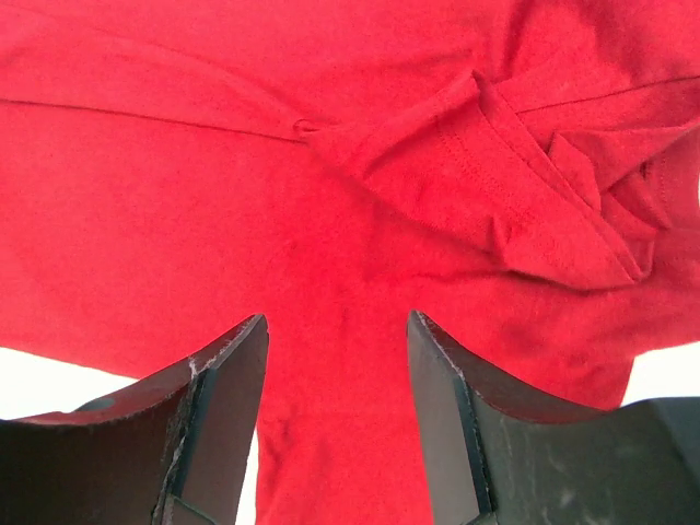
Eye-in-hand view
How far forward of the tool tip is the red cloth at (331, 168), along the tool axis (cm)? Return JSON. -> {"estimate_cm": 13.5}
